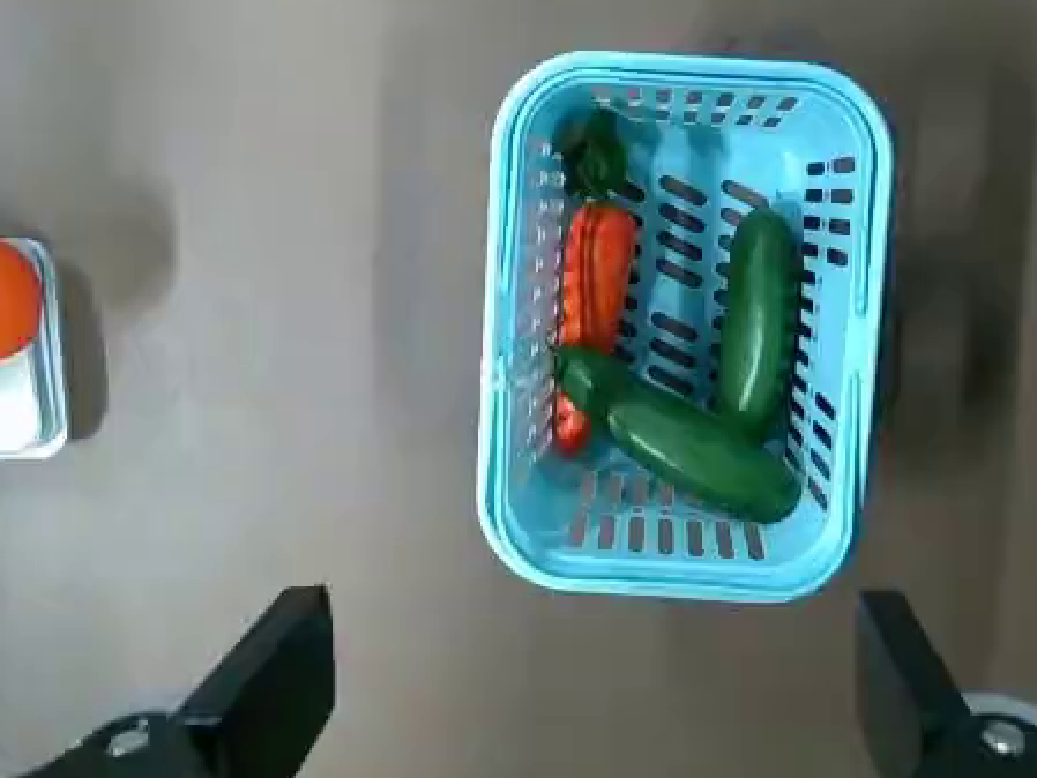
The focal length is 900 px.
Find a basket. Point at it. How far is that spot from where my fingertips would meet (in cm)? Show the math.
Where the fingertips would meet: pixel (600, 598), depth ~ 15.6 cm
Basket: pixel (511, 527), depth ~ 46.3 cm
Ahead = object depth - fingertip depth = 46.3 - 15.6 = 30.7 cm
Right of the fingertips ~ -6.3 cm
Down from the fingertips ~ 7.1 cm
Straight-line distance = sqrt(ahead**2 + right**2 + down**2) = sqrt(30.7**2 + (-6.3)**2 + 7.1**2) = 32.1 cm
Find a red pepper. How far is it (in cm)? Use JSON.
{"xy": [594, 282], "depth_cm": 55.9}
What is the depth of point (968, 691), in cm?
62.5
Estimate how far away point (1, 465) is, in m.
0.62
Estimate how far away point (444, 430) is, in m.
0.61
